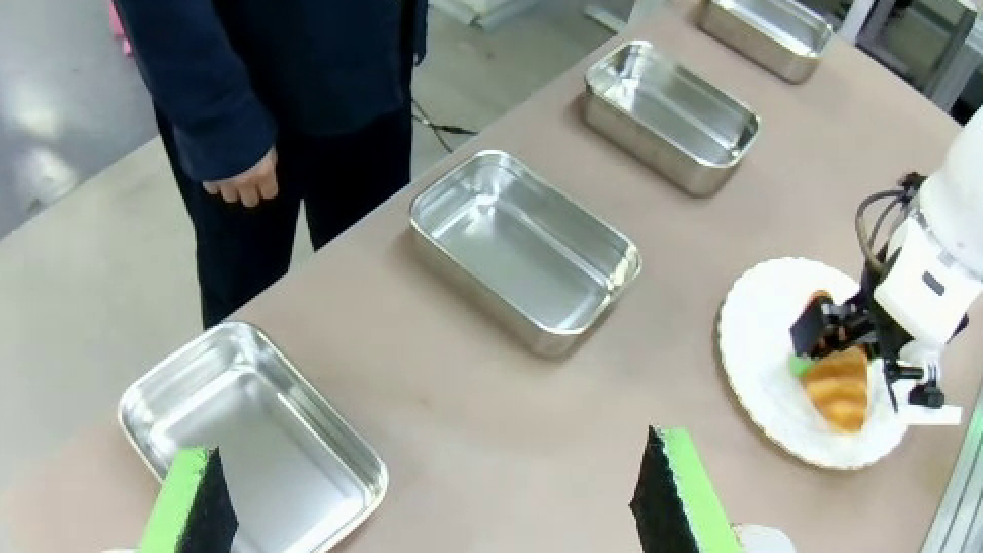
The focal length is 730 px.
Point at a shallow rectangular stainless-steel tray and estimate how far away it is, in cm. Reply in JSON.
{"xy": [309, 481], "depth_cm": 55.2}
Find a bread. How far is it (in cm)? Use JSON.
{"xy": [836, 383], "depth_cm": 56.7}
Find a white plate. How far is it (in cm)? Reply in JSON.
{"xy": [767, 298], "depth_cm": 65.4}
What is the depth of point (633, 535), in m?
0.531
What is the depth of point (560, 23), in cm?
232.9
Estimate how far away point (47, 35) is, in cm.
232.1
